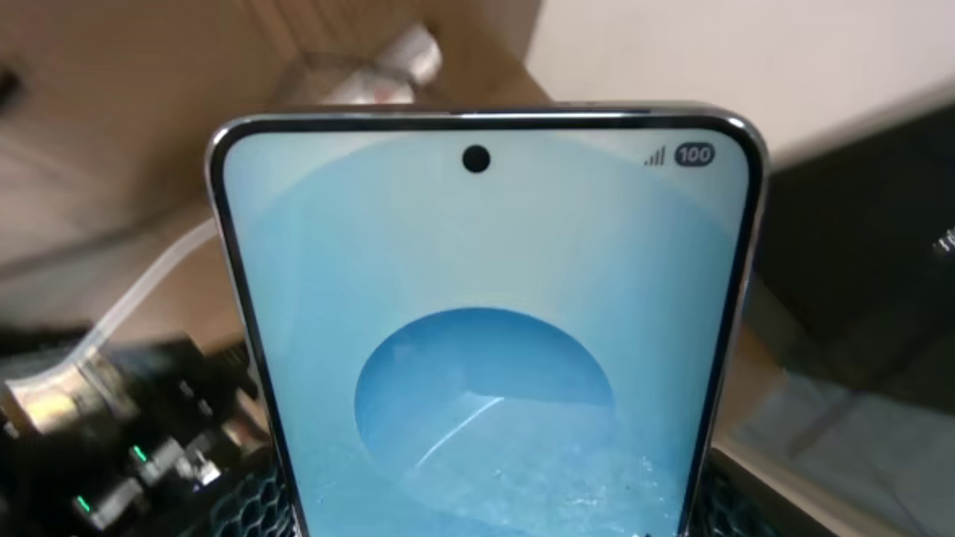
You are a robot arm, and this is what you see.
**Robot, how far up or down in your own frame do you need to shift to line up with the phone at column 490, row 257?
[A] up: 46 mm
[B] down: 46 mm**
A

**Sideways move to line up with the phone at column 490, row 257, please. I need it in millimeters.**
Right: 2 mm

